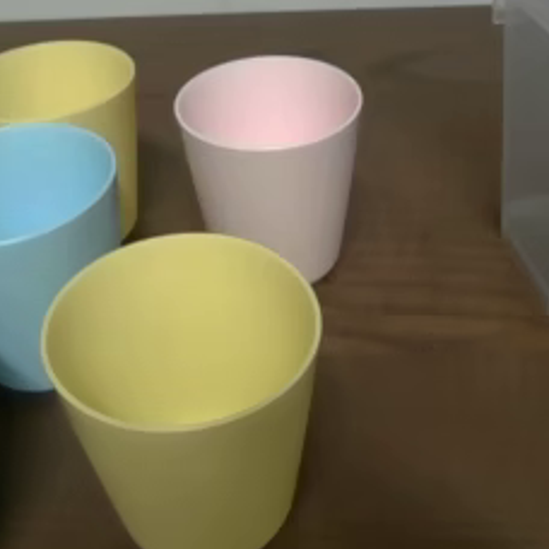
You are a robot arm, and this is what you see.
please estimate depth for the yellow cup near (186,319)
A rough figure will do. 25 cm
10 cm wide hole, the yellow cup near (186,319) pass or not yes
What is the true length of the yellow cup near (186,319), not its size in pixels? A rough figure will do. 10 cm
